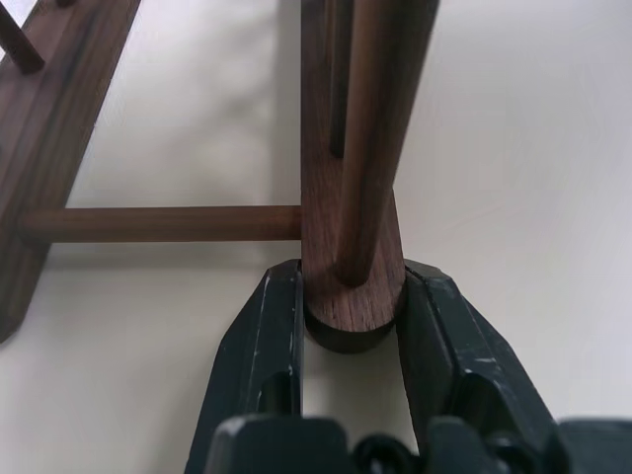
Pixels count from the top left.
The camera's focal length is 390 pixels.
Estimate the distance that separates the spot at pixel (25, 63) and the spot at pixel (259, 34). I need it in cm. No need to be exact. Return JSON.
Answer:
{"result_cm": 9}
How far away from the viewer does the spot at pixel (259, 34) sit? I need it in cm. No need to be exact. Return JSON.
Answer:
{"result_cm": 17}
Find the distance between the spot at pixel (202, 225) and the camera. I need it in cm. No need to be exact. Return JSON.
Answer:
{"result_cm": 10}
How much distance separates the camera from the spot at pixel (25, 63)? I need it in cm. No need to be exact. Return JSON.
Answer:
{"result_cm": 13}
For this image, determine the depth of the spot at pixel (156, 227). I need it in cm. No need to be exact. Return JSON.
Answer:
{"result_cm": 10}
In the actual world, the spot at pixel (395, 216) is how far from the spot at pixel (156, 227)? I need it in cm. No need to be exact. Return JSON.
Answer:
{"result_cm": 6}
